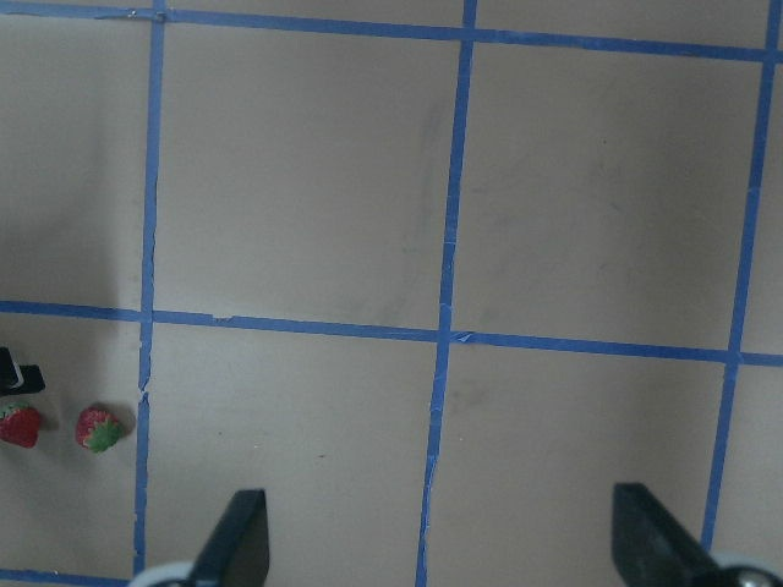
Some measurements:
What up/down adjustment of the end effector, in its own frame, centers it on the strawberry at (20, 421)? Down: 7.3 centimetres.
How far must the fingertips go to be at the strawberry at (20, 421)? 42.8 centimetres.
